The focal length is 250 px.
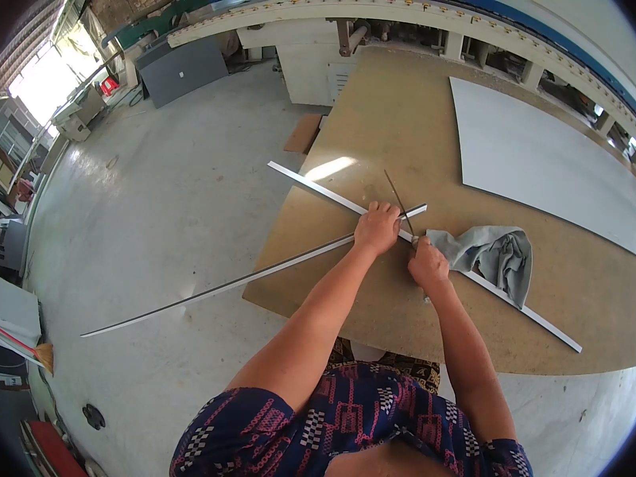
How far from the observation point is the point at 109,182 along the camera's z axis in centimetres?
191.9

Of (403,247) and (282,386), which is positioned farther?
(403,247)

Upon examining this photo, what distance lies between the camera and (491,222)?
506mm

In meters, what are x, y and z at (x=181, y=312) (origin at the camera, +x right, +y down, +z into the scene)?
(-0.733, 0.409, 1.123)

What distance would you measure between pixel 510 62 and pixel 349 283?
5.826ft

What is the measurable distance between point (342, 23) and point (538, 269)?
1101 mm

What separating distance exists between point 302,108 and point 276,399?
192.7 centimetres

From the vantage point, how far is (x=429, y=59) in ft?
2.782

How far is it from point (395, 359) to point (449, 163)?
20.77 inches

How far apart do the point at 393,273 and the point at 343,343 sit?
8.00 inches

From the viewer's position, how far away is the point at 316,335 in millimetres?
281

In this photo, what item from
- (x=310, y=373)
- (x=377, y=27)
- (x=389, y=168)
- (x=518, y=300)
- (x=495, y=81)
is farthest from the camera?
(x=377, y=27)

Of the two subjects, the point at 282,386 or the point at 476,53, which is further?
the point at 476,53

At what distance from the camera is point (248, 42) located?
1.094m

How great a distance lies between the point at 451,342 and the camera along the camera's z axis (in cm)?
32.7

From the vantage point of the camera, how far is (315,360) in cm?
25.8

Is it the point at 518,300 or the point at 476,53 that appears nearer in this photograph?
the point at 518,300

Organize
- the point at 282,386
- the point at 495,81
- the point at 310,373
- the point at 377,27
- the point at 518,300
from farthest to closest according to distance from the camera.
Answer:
the point at 377,27
the point at 495,81
the point at 518,300
the point at 310,373
the point at 282,386

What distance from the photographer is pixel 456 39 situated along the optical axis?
74.3 cm

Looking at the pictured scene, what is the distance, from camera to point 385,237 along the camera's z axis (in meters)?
0.472

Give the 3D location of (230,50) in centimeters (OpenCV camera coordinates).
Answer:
(-115.3, -245.2, 234.7)

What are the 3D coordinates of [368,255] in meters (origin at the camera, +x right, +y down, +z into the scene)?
(0.093, 0.032, 0.450)

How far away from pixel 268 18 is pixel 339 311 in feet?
3.823
